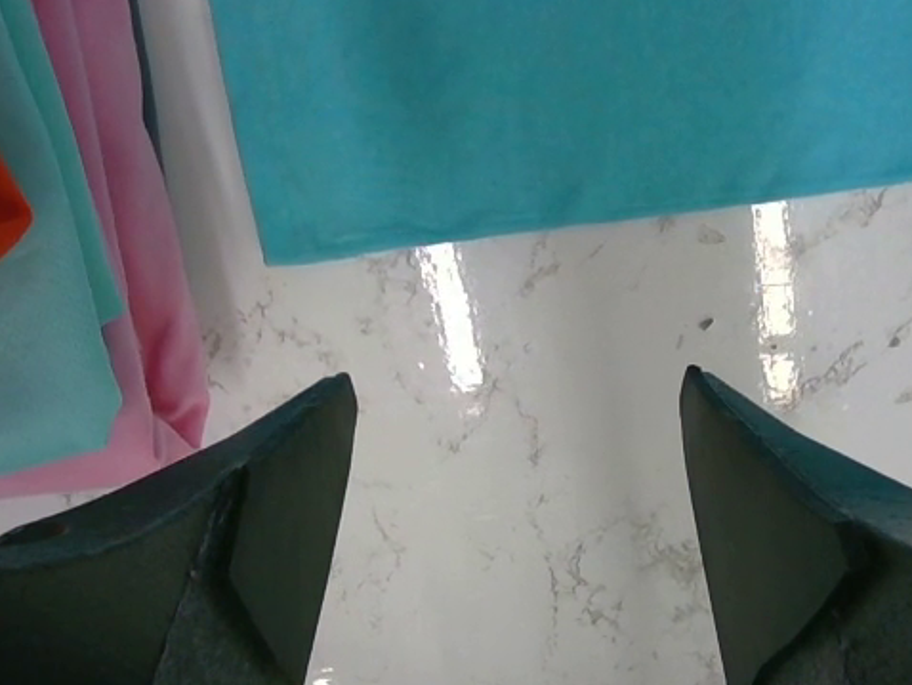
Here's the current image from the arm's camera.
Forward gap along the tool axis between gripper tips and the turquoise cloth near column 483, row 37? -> 130 millimeters
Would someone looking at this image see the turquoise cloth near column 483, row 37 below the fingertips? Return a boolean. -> false
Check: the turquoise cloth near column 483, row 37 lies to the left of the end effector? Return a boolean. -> true
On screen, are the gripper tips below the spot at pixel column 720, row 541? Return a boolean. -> false
